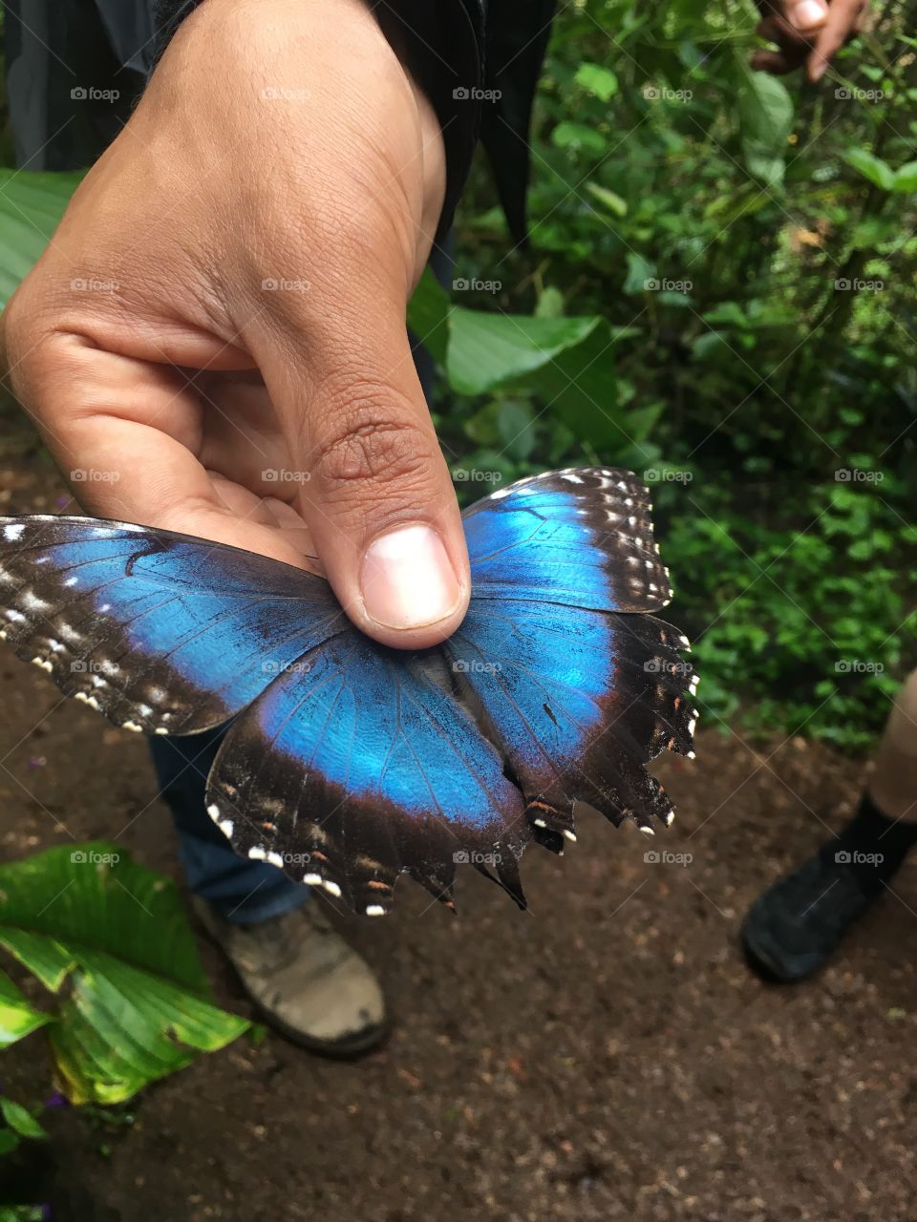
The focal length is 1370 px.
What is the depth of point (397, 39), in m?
1.05
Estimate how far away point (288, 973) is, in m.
1.41
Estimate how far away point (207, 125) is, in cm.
96.7
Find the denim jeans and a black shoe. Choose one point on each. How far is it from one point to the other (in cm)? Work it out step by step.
Denim jeans: pixel (208, 840), depth ~ 136.7 cm
Black shoe: pixel (804, 916), depth ~ 144.3 cm
Offset in the image plane ~ 62.3 cm
Depth offset = 144.3 - 136.7 = 7.6 cm
Straight-line distance = sqrt(offset in the image plane**2 + depth offset**2) = sqrt(62.3**2 + 7.6**2) = 62.8 cm
